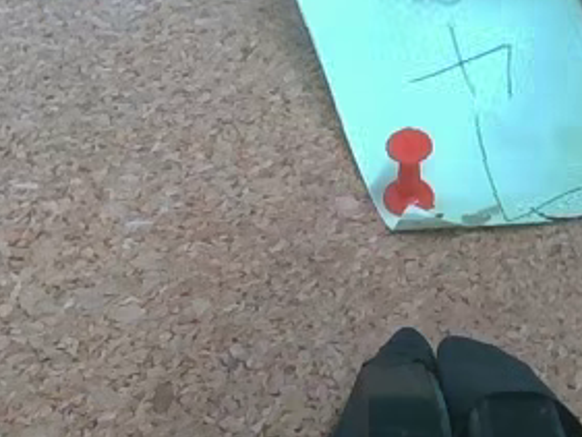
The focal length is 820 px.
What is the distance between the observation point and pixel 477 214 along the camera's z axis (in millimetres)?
128

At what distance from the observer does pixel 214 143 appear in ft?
0.457

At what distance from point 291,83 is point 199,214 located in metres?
0.037

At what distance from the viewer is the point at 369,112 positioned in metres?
0.143

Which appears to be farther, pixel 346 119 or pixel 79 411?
pixel 346 119

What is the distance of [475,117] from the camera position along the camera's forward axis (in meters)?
0.143

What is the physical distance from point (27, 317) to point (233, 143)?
45mm

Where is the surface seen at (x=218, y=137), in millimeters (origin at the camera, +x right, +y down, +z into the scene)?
(-12, -13, 141)

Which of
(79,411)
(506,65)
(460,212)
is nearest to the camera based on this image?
(79,411)

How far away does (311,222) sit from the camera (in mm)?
127

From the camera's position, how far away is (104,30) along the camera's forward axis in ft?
0.532

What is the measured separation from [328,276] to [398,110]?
0.127 ft

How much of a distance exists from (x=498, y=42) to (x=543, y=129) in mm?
21

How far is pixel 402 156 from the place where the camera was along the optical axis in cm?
12.1

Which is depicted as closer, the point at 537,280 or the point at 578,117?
the point at 537,280

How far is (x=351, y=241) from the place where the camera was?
12.4cm

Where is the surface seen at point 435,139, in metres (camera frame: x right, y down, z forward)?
(0.025, -0.013, 0.140)

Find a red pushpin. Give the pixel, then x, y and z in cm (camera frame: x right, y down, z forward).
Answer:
[409, 168], at (1.8, -0.7, 12.3)

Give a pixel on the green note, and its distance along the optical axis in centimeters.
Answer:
(471, 52), 15.1 centimeters
